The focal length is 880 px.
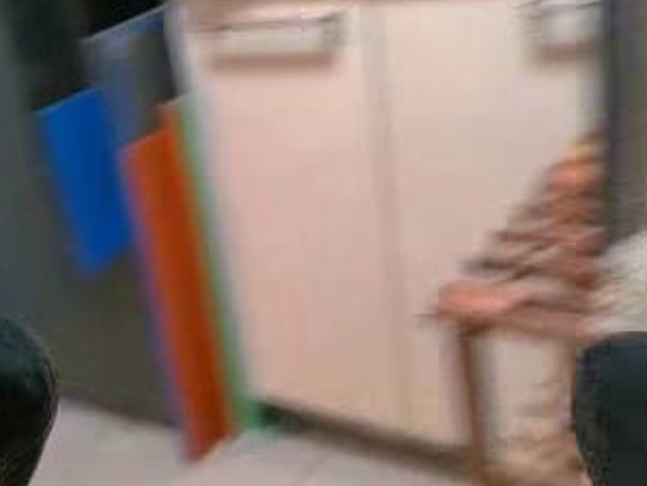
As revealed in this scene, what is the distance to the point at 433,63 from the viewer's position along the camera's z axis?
997 mm

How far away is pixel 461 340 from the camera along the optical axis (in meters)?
0.618

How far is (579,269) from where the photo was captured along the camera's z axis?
2.016ft

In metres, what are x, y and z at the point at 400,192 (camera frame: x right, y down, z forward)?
(0.092, -0.060, 1.079)

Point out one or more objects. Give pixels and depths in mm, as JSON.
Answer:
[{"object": "cream cabinet", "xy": [405, 194], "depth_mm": 1079}]

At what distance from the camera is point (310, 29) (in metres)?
1.048

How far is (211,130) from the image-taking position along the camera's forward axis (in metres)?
1.194

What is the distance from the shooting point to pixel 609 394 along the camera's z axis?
0.319 ft

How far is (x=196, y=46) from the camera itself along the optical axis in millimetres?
1150

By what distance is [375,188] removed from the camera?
3.596 feet

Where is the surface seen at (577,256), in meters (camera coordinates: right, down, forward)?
(0.175, 0.010, 0.628)
